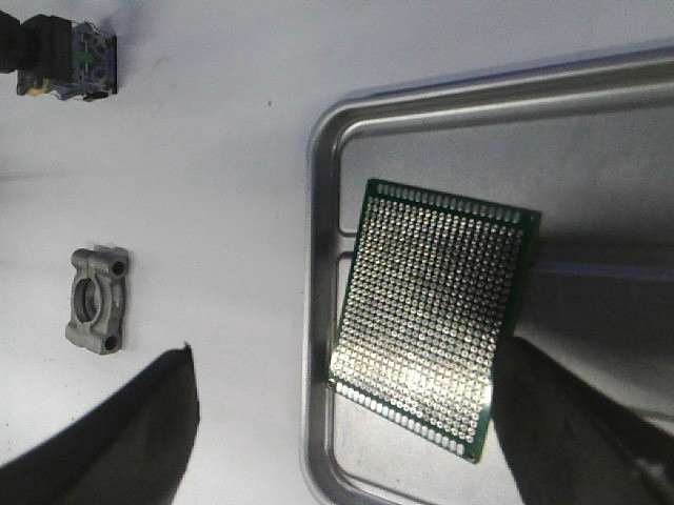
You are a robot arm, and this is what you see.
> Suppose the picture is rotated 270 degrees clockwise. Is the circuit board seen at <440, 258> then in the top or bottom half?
top
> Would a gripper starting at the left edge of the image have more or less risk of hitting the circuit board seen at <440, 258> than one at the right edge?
less
